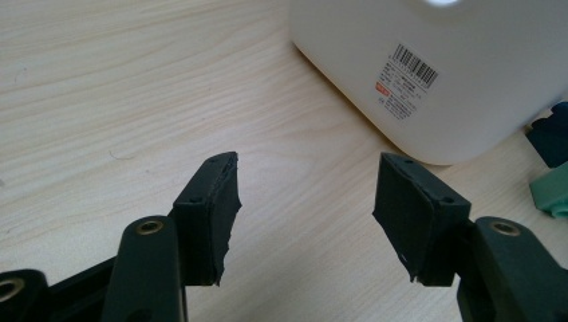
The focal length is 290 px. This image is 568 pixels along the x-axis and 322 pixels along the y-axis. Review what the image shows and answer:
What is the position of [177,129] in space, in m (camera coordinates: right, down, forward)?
(-0.065, -0.019, 0.178)

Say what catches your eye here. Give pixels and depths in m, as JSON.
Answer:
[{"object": "paper label", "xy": [406, 89], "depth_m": 0.147}]

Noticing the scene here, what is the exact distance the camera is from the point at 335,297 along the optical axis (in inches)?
5.29

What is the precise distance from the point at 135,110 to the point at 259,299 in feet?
0.442

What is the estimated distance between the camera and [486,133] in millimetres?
146

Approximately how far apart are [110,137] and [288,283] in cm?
13.0

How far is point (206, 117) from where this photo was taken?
0.185m

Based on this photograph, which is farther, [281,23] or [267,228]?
[281,23]

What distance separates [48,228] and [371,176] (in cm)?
17.0

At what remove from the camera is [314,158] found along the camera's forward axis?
0.577 ft

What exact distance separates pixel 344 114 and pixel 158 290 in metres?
0.170

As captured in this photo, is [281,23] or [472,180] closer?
[472,180]

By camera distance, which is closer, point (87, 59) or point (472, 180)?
point (472, 180)

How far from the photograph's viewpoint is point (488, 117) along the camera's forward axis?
0.135 metres

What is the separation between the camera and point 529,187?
7.16 inches

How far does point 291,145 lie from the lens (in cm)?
17.9

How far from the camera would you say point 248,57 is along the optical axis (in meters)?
0.221

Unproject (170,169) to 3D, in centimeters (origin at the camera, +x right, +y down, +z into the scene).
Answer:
(-6.3, 0.5, 16.2)
